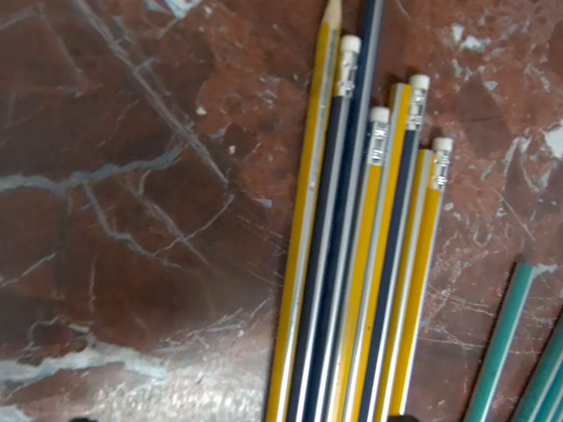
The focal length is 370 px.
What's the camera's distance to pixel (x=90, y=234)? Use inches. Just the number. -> 4.4
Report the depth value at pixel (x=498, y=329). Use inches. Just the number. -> 6.8
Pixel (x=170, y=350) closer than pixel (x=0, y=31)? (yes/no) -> no
